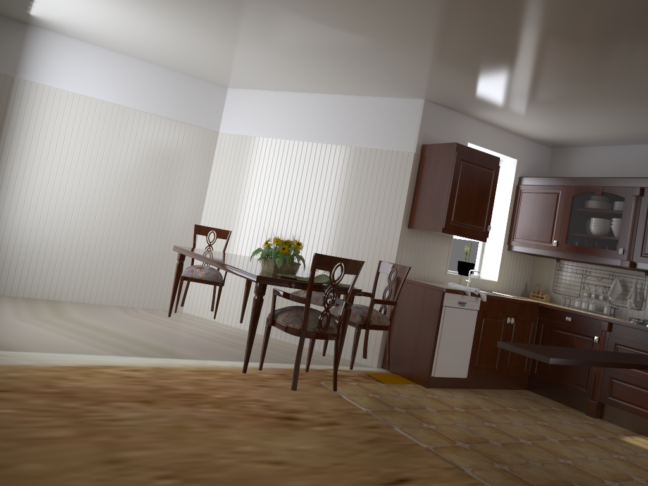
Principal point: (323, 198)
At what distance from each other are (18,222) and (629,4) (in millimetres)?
5007

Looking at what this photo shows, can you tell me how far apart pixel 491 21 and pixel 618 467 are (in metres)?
2.76

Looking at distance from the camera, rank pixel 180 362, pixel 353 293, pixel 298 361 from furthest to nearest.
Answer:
pixel 180 362
pixel 353 293
pixel 298 361

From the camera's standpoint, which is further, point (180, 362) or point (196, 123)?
point (196, 123)

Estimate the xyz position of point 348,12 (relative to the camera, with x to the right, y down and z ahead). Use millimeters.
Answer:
(153, -1165, 3518)

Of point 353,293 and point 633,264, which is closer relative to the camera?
point 353,293

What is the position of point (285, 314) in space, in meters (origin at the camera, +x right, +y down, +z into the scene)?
(-0.22, 0.66, 3.20)

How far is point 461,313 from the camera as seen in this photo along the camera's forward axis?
4631mm

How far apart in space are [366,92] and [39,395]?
3646mm

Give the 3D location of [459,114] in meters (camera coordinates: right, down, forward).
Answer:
(1.30, -0.80, 5.36)

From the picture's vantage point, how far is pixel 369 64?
174 inches

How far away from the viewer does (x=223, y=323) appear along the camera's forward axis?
5669 millimetres

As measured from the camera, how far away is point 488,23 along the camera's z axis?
329 centimetres

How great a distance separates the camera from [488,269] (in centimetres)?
584

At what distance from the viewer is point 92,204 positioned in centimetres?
540

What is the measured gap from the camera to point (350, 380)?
169 inches

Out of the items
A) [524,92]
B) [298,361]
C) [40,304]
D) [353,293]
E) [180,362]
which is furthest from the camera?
[40,304]

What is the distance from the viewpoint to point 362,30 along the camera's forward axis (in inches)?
148

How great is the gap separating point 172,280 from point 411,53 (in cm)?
344

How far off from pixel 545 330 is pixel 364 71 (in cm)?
284

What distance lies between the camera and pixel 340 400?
146 inches

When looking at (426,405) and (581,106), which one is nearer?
(426,405)

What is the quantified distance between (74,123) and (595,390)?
16.9 feet
